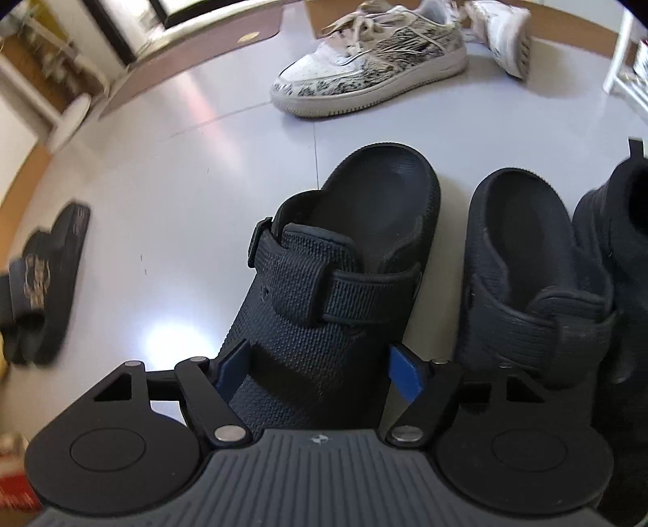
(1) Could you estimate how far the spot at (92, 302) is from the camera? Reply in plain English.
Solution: Roughly 30.6 cm from the viewpoint.
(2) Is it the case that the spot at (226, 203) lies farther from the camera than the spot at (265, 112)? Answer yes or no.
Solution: no
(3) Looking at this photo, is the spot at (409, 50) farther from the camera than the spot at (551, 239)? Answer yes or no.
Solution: yes
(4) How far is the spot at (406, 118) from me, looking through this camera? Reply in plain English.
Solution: Estimated at 30.9 cm.
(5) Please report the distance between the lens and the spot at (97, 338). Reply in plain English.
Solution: Somewhere near 28.1 cm.
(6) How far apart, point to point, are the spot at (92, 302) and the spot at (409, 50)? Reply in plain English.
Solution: Approximately 51.1 cm.
